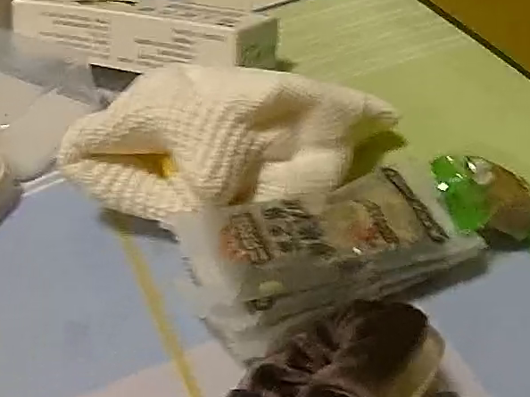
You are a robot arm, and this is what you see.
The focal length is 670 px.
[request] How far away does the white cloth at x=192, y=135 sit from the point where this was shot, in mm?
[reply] 199 mm.
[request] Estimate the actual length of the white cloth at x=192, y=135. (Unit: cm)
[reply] Estimated 12.1 cm.
